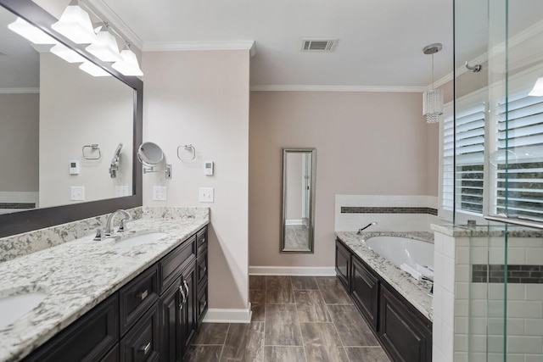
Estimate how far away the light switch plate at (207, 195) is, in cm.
207.8
